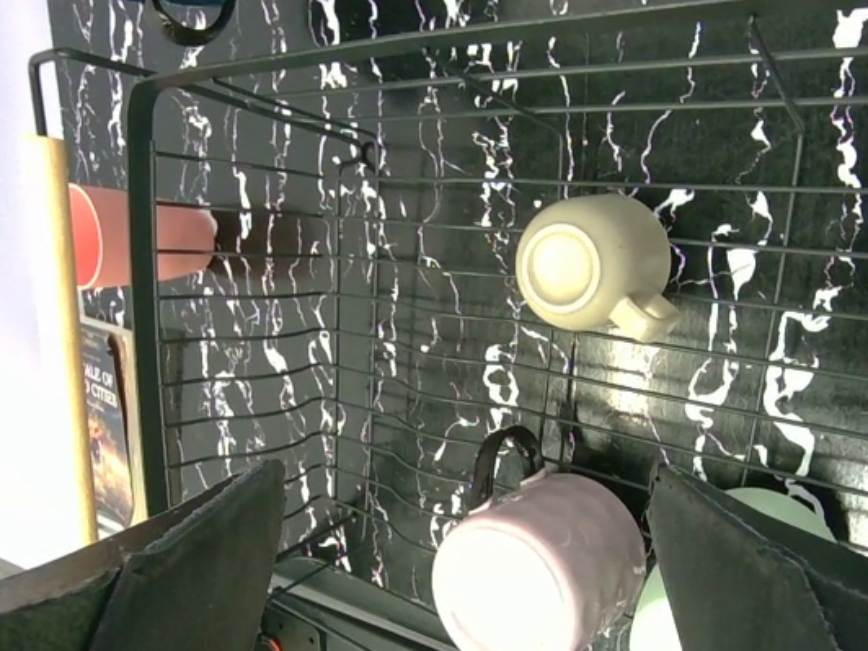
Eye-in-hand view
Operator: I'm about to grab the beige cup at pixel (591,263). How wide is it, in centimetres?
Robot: 7.0 centimetres.
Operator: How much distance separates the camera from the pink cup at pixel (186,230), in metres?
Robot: 0.523 metres.
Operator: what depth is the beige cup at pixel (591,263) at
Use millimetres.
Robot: 282 millimetres.
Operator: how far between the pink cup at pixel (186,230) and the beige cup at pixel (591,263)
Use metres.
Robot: 0.382 metres.
